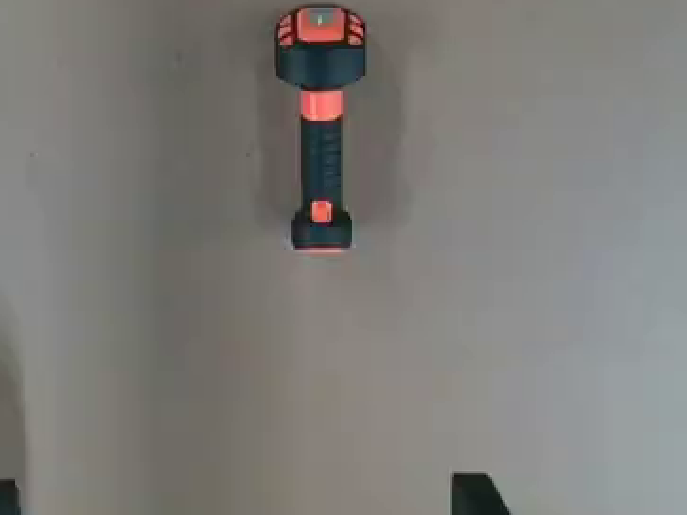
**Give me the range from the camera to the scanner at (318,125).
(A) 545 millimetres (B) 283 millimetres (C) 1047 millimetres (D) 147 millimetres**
(A)

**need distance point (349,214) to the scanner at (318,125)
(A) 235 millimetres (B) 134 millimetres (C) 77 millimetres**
(C)

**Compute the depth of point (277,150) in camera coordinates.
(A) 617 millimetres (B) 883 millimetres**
(A)

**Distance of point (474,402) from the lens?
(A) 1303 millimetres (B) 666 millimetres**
(B)

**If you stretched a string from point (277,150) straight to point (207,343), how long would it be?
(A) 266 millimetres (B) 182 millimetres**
(B)

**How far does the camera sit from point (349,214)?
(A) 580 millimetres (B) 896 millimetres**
(A)

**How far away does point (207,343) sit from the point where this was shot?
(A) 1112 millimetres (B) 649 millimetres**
(B)

